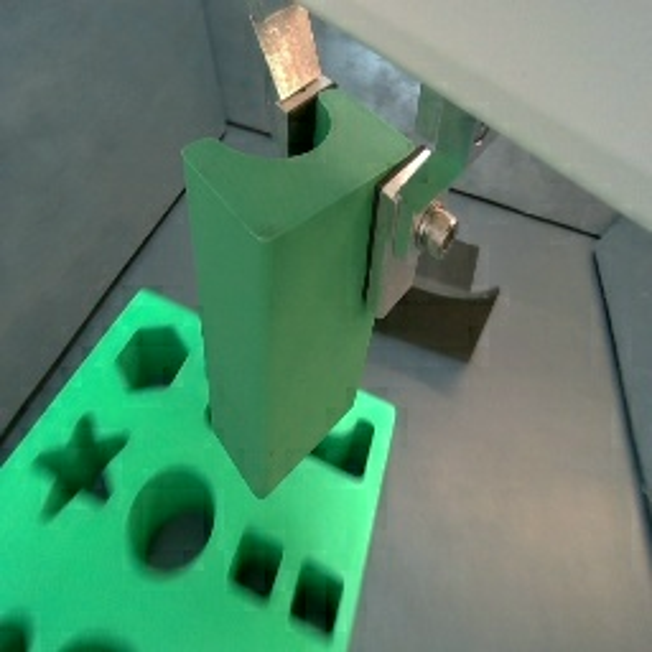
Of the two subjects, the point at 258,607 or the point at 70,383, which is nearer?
the point at 258,607

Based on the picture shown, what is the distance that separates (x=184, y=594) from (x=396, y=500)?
0.548ft

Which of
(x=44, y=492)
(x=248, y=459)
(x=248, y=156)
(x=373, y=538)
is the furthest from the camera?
(x=373, y=538)

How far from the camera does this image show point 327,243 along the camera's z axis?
10.8 cm

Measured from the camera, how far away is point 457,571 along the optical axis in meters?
0.292

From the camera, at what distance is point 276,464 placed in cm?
14.9

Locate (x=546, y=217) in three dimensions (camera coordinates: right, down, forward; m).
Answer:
(0.316, -0.116, 0.548)

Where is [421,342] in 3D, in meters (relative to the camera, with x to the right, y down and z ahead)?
(0.104, 0.010, 0.402)

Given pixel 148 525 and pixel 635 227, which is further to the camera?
pixel 635 227

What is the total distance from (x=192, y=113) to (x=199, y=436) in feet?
1.278

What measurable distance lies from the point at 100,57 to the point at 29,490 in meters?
0.322

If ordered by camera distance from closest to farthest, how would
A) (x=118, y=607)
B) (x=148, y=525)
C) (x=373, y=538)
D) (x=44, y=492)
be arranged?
(x=118, y=607), (x=44, y=492), (x=148, y=525), (x=373, y=538)

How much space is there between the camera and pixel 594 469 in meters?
0.347

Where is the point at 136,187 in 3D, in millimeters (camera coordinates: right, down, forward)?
(-202, -118, 441)

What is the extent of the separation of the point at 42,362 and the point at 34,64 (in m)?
0.192

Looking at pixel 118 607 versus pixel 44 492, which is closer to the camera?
pixel 118 607

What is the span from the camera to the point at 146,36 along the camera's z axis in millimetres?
455

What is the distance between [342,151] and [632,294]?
18.11 inches

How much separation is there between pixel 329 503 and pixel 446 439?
0.461 feet

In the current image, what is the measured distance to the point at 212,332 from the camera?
13.2 cm

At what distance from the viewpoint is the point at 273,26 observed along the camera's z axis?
0.386 feet

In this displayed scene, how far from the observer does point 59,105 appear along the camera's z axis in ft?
1.178

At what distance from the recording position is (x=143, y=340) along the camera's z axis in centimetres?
32.5
